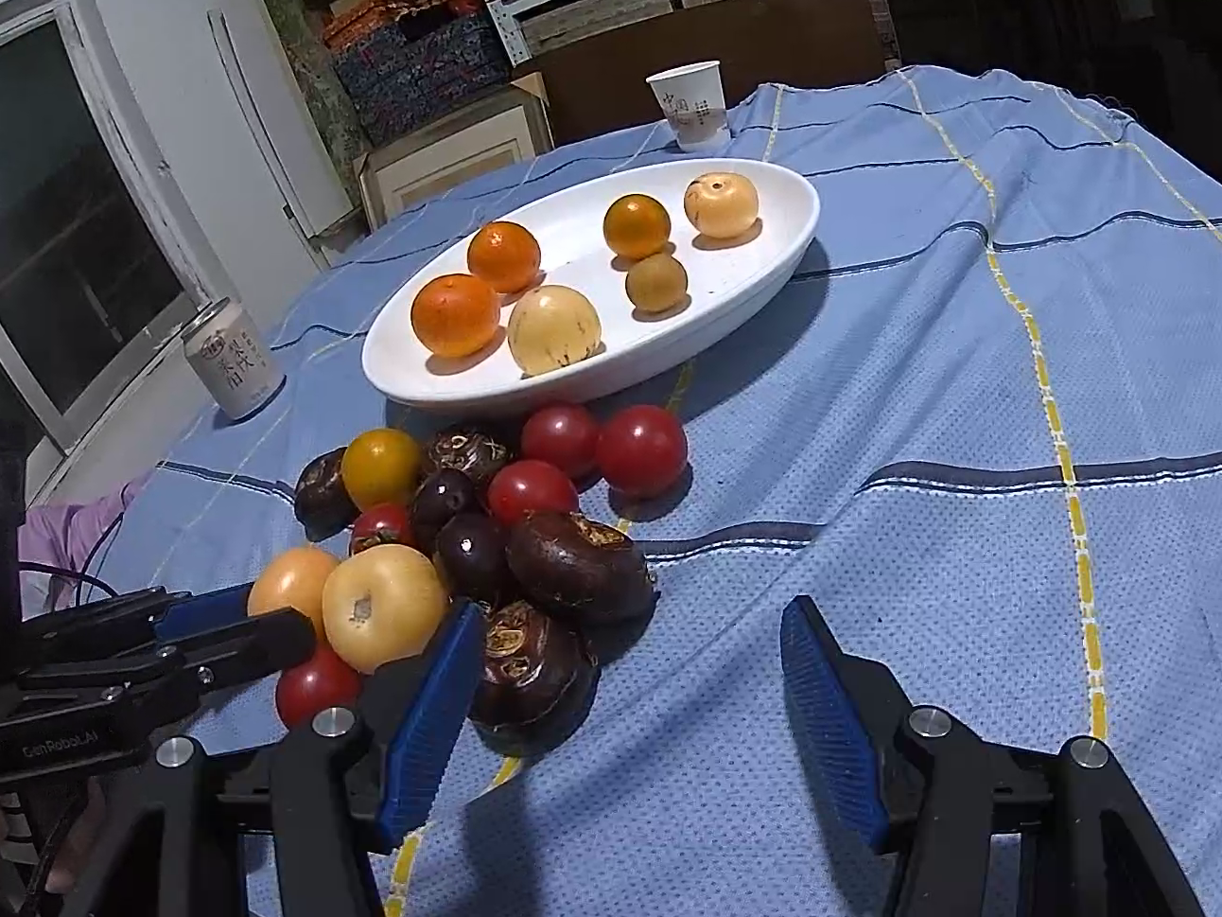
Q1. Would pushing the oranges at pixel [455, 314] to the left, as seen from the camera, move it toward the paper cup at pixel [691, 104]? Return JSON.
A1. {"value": "no"}

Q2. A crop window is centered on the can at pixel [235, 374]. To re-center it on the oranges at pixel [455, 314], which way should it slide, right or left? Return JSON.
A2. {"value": "right"}

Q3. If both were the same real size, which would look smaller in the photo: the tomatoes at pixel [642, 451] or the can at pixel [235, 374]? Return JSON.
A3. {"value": "the can"}

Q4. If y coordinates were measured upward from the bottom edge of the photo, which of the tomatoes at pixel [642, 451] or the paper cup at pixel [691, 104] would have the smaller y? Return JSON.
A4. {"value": "the tomatoes"}

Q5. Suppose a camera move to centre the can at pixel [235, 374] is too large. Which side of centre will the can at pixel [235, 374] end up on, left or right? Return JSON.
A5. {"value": "right"}

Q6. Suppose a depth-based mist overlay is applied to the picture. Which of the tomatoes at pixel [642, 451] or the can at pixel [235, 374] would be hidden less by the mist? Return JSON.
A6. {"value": "the tomatoes"}

